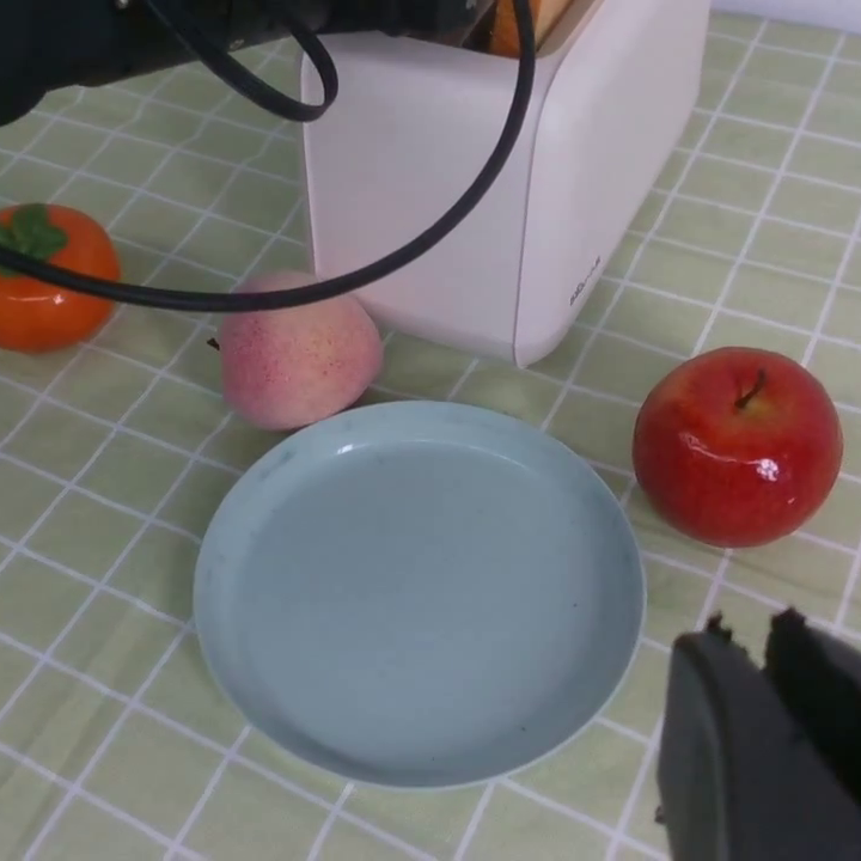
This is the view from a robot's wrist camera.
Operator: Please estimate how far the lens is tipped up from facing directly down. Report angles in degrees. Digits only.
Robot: 40
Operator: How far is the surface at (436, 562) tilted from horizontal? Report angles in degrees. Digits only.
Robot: 2
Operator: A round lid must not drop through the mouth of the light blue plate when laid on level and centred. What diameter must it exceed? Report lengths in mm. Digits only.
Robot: 167
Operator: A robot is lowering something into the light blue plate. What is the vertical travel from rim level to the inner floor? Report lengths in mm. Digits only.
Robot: 15
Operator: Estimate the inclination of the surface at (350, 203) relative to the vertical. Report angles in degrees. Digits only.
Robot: 2
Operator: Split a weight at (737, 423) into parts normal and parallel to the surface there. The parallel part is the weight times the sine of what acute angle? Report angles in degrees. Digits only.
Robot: 16
